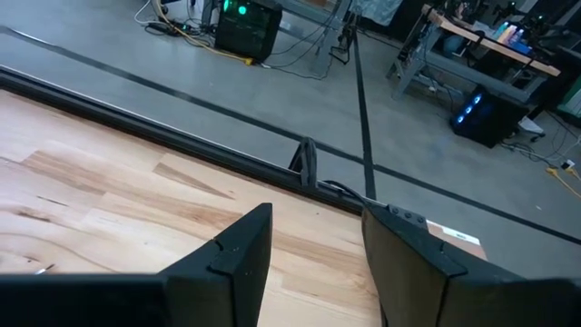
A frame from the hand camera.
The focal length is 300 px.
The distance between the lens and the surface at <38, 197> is 0.29 metres.
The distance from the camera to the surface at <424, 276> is 0.07 metres.
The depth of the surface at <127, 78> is 1.94 metres.
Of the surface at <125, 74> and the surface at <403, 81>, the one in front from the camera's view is the surface at <125, 74>.
